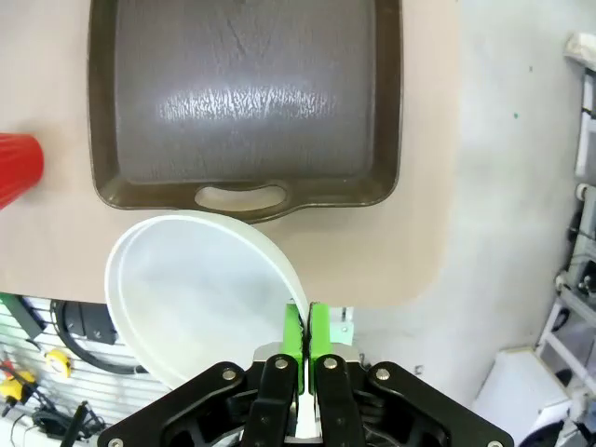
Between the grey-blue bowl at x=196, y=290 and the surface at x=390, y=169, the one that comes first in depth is the grey-blue bowl at x=196, y=290.
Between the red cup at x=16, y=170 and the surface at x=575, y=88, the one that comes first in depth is the red cup at x=16, y=170.
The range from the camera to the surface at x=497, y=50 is 107.2 centimeters.
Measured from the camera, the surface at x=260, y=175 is 31.3 centimeters away.
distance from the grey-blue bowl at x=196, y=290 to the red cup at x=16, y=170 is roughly 25.6 centimeters
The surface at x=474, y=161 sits 123.0 centimeters from the camera.
